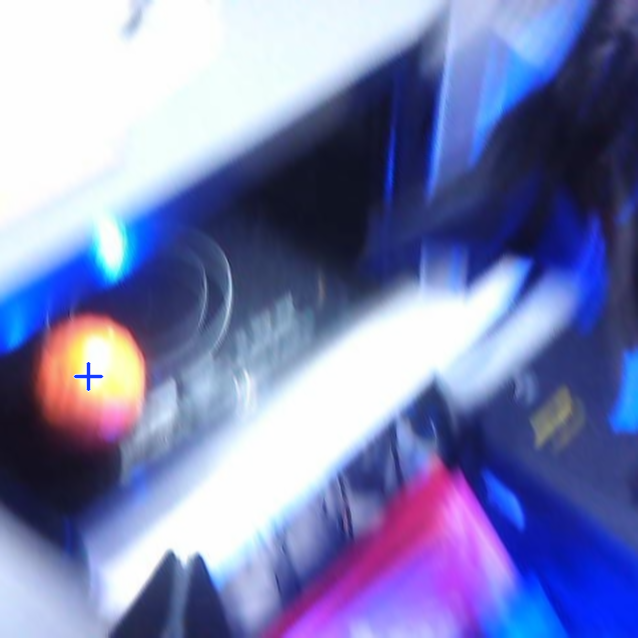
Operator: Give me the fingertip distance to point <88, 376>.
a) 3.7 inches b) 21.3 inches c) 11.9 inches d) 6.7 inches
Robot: c
